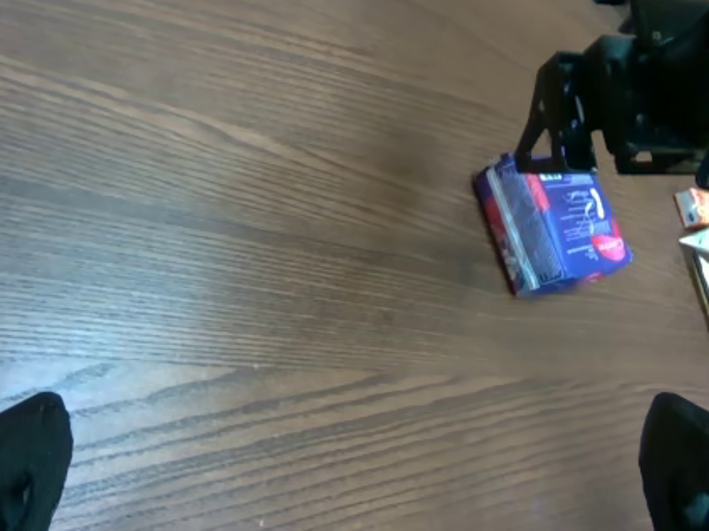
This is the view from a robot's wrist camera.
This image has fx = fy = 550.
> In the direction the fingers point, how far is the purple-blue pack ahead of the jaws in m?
0.335m
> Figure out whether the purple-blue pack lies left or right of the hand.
Right
